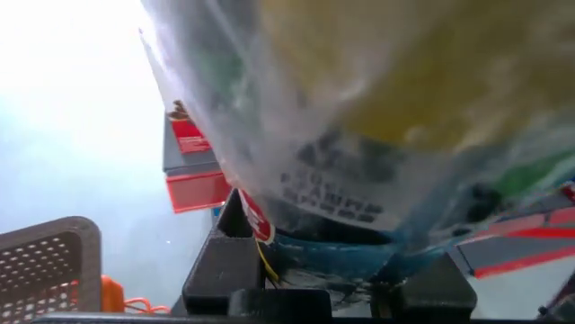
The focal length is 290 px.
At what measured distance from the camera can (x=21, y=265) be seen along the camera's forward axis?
0.996 feet

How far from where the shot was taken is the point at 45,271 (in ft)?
1.043

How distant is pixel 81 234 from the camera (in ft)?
0.964

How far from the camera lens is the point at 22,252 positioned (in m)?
0.295

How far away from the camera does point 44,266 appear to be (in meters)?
0.314

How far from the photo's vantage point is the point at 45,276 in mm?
322

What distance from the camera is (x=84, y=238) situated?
291 mm

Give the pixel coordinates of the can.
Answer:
(359, 117)
